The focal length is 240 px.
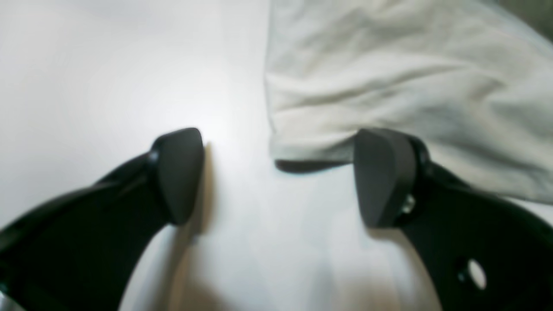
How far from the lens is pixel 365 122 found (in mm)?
108

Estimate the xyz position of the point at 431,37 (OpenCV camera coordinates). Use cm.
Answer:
(7.3, -5.9, 11.3)

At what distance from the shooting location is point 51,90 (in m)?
0.116

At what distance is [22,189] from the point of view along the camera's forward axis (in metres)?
0.106

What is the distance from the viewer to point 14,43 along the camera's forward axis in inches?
4.73

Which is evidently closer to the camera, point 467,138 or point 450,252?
point 450,252

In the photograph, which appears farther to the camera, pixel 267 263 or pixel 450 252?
pixel 267 263

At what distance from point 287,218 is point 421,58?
0.099m

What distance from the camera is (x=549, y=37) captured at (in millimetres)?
117

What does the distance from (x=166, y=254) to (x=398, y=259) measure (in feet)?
0.329

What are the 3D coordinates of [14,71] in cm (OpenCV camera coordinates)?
(-13.7, -4.5, 11.7)

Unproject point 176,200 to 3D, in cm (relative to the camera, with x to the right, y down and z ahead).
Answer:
(-3.5, 1.4, 8.0)

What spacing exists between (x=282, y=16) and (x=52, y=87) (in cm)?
12.0

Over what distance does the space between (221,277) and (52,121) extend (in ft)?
0.364

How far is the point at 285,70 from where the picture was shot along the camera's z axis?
0.367 ft

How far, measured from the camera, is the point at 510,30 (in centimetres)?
11.5

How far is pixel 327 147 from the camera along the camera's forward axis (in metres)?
0.105

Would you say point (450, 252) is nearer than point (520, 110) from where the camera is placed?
Yes

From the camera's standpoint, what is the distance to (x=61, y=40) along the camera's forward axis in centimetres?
12.1

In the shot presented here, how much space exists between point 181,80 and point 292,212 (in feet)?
0.280

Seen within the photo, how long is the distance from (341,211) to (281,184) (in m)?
0.029
